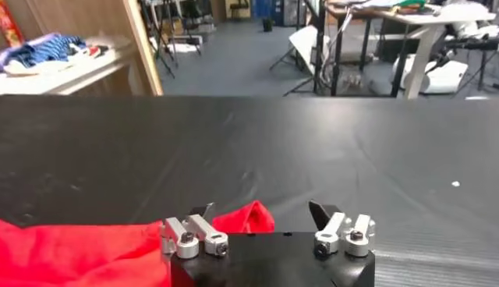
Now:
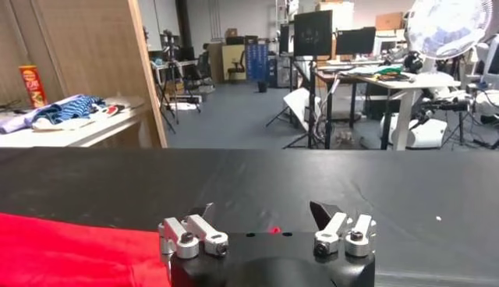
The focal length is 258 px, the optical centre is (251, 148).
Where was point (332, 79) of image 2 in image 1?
[344, 15]
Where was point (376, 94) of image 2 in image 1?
[391, 33]
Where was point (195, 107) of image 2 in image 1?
[195, 48]
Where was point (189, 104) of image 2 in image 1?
[189, 45]
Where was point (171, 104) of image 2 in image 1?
[169, 45]
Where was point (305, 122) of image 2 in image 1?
[311, 64]
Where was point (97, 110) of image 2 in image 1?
[76, 51]
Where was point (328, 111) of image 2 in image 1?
[337, 52]
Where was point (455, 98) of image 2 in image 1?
[486, 35]
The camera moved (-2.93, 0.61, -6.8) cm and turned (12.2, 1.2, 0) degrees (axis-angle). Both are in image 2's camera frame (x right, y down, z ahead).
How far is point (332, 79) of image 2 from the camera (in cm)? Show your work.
Same point in image 1: (344, 15)
Lens distortion: small
Corrected for the turn = (344, 15) rotated by (-12.2, -1.2, 0) degrees = (331, 79)
Parallax in x = 331 - 332 = -1 px, too small to triangulate
Depth ≈ 203.9 cm
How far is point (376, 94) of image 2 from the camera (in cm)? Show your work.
Same point in image 1: (391, 33)
Lens distortion: small
Corrected for the turn = (391, 33) rotated by (-12.2, -1.2, 0) degrees = (375, 95)
Parallax in x = 375 - 376 = -1 px, too small to triangulate
Depth ≈ 366.9 cm
